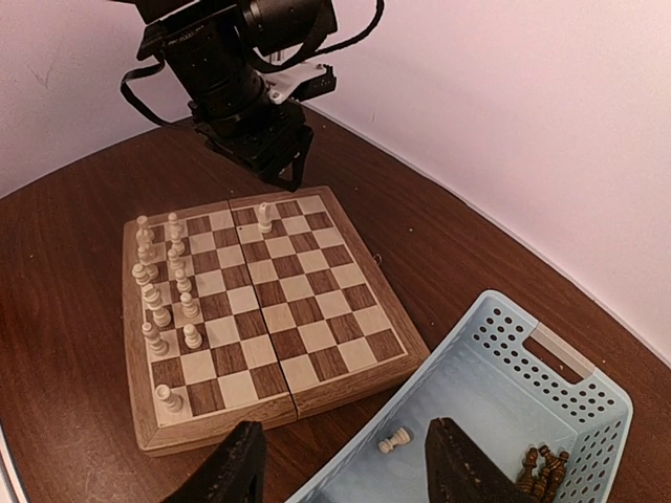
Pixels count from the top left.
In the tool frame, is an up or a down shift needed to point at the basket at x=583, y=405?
down
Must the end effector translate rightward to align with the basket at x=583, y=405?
yes
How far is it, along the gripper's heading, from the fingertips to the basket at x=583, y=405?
0.137m
